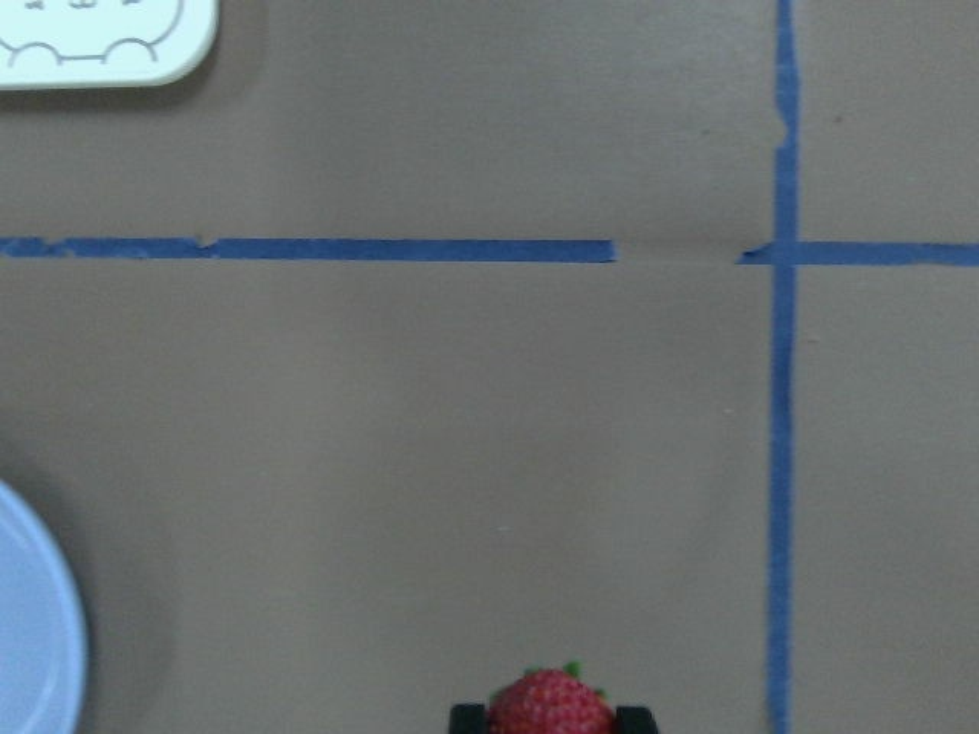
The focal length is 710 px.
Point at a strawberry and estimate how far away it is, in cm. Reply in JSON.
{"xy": [548, 702], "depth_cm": 15.5}
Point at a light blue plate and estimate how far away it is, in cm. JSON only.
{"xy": [42, 623], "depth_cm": 34.1}
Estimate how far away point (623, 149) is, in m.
0.312
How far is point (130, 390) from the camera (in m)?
0.341
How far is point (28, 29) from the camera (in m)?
0.343
